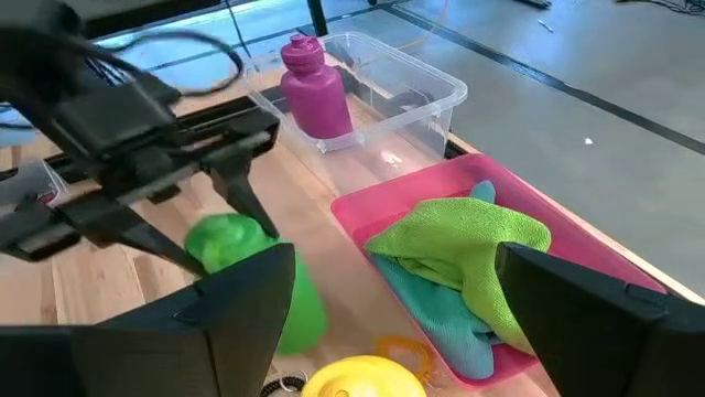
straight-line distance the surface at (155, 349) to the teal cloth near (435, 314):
28.8 centimeters
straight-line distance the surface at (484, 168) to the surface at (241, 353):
40.7 centimeters
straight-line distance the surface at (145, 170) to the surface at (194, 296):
18.9 centimeters
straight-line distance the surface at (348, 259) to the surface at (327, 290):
4.4 centimeters
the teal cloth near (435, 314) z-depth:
30.9 centimeters
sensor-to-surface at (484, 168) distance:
43.4 centimeters
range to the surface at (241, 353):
7.3 centimeters
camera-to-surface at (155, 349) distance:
4.8 centimeters
